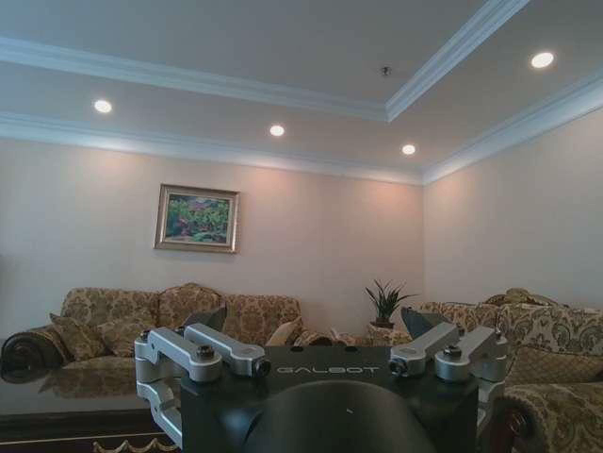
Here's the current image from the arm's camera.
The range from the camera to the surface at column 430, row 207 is 4.2 m.
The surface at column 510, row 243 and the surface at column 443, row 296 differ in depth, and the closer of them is the surface at column 510, row 243.
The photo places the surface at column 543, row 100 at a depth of 2.7 m.
